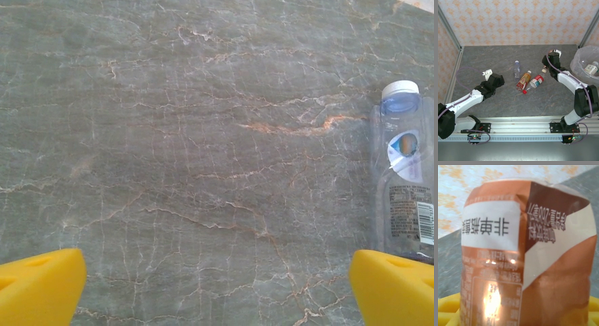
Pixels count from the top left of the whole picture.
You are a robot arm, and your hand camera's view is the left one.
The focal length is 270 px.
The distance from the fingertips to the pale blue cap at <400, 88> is 27.8 centimeters.
